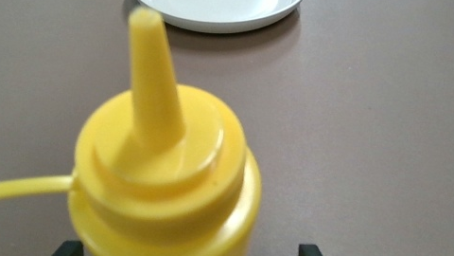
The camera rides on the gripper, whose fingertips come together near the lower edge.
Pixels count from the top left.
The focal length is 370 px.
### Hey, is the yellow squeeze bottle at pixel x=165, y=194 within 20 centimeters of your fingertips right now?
Yes.

